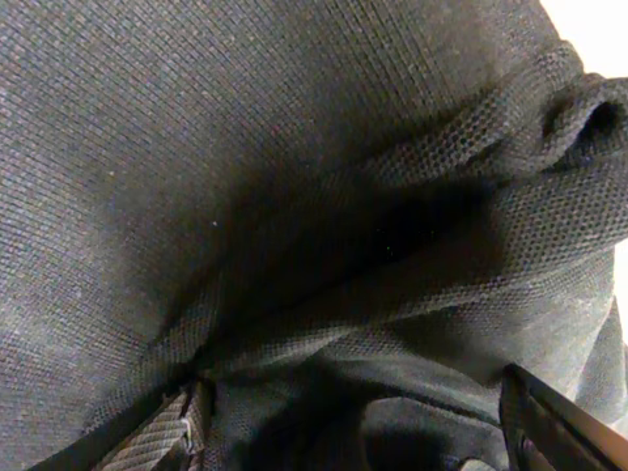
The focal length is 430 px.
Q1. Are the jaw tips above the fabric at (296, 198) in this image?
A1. no

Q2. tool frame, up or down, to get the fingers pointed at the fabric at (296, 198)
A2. up

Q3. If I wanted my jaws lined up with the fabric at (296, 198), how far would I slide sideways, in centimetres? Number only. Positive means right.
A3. -1.1

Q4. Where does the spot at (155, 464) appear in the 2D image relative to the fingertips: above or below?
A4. below

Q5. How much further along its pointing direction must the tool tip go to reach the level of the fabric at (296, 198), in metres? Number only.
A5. 0.010

